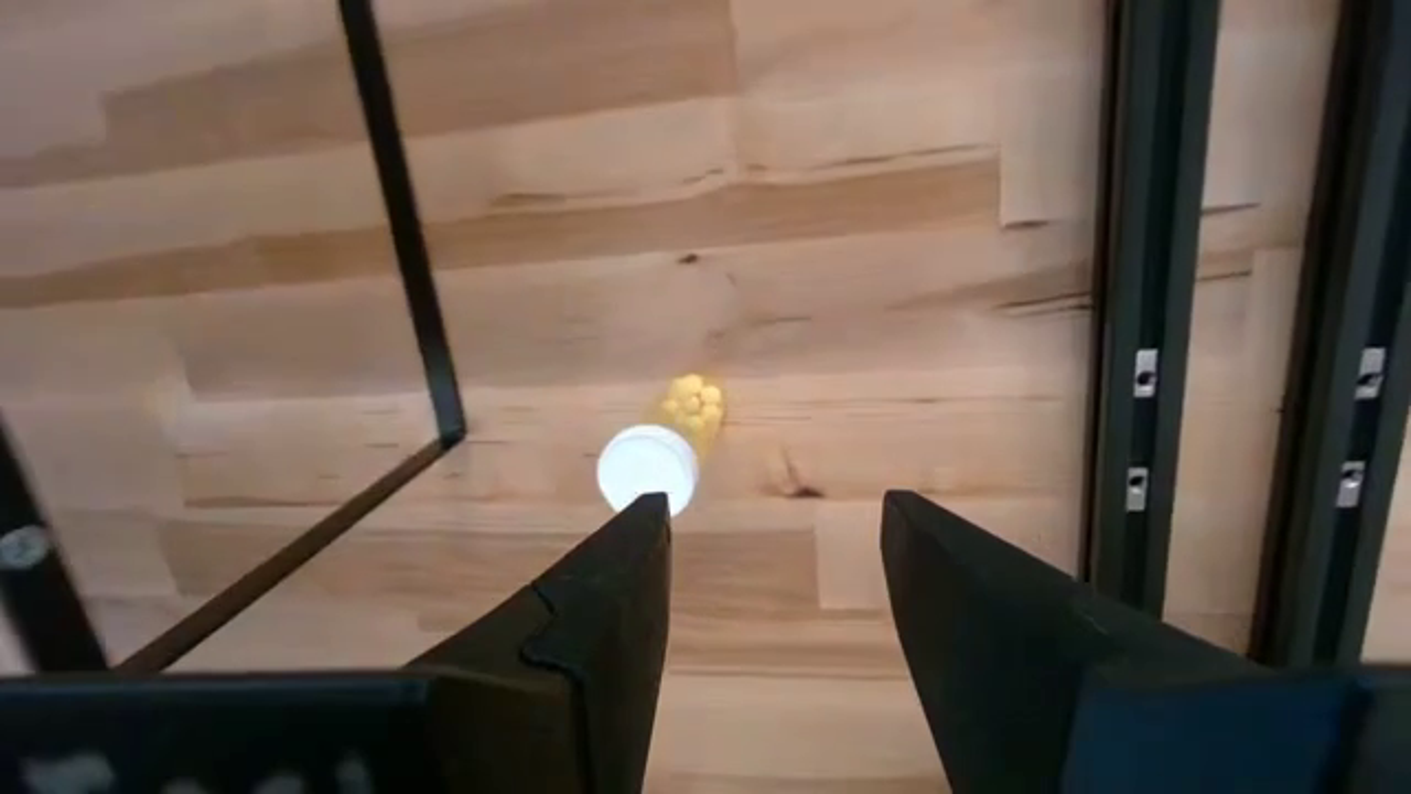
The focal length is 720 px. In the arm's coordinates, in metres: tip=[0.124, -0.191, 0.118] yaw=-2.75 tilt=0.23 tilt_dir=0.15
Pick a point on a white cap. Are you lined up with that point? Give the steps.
White cap: pixel (658, 459)
Where the gripper would land: (845, 332)
Gap right in the picture ≈ -0.044 m
Gap up in the picture ≈ -0.022 m
Picture right, in the arm's axes = (cos(yaw), sin(yaw)) = (cos(-2.75), sin(-2.75)) = (-0.924, -0.382)
Picture up, in the arm's axes = (-sin(yaw), cos(yaw)) = (0.382, -0.924)
Move = gap right * picture right + gap up * picture up = -0.044 * (-0.924, -0.382) + (-0.022) * (0.382, -0.924) = (0.032, 0.037) m
Goal = tip + move = (0.124, -0.191) + (0.032, 0.037) = (0.156, -0.154) m
Distance to move = sqrt(0.032^2 + 0.037^2) = 0.049 m
Lined up (within 0.02 m)? 0.049 >= 0.02, so no
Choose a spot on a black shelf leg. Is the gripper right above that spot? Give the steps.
Black shelf leg: pixel (408, 243)
Where the gripper would land: (845, 332)
Gap right in the picture ≈ -0.151 m
Gap up in the picture ≈ 0.027 m
Picture right, in the arm's axes = (cos(yaw), sin(yaw)) = (cos(-2.75), sin(-2.75)) = (-0.924, -0.382)
Picture up, in the arm's axes = (-sin(yaw), cos(yaw)) = (0.382, -0.924)
Move = gap right * picture right + gap up * picture up = -0.151 * (-0.924, -0.382) + 0.027 * (0.382, -0.924) = (0.150, 0.033) m
Goal = tip + move = (0.124, -0.191) + (0.150, 0.033) = (0.274, -0.158) m
Distance to move = sqrt(0.150^2 + 0.033^2) = 0.154 m
Lined up (within 0.02 m)? 0.154 >= 0.02, so no
